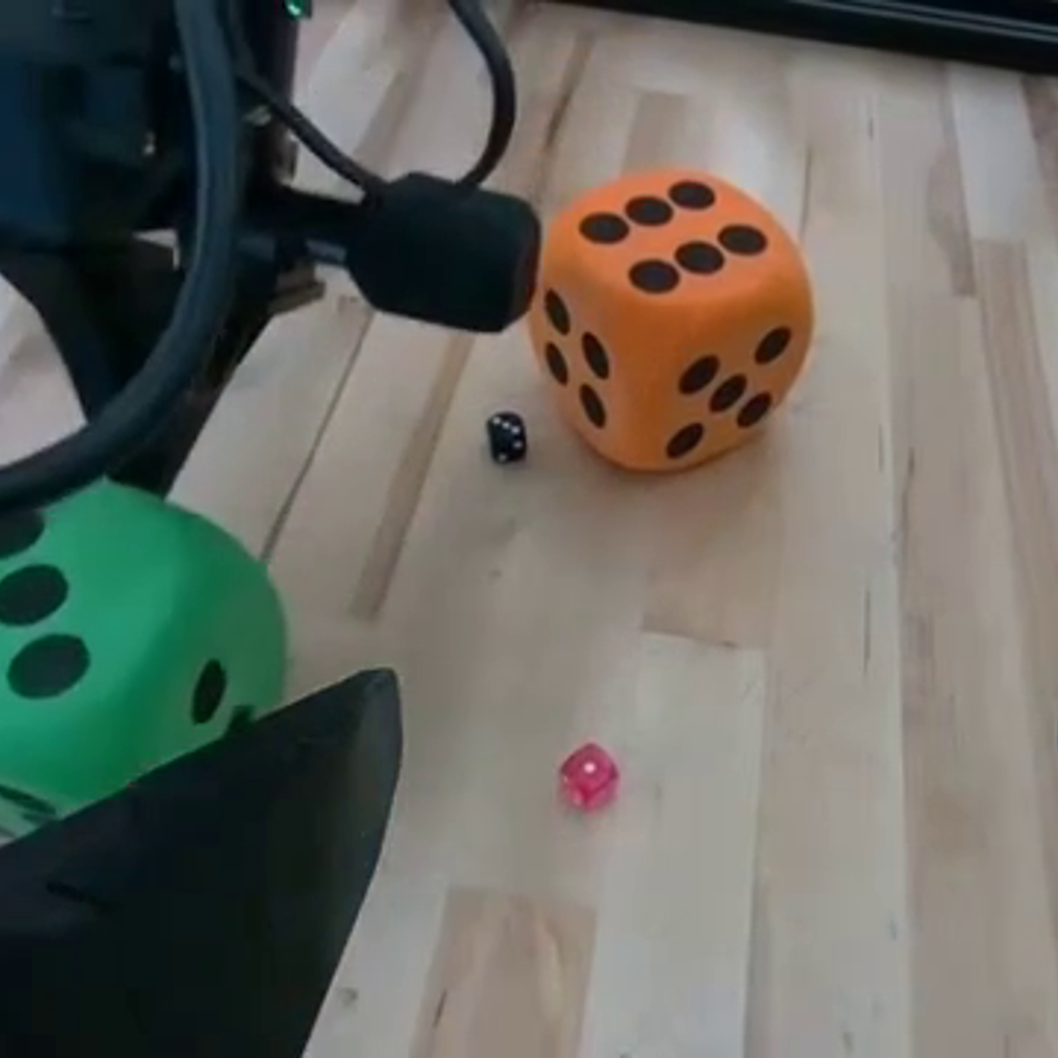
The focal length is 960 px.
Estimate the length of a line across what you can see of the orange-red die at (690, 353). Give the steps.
True size ≈ 10.5 cm
Edge pixels: (612, 182), (733, 447)
Size in pixels = √((733 - 612)² + (447 - 182)²) = 291 px
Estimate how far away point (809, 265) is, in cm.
44.8
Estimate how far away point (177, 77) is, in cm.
17.8
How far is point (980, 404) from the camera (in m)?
0.41
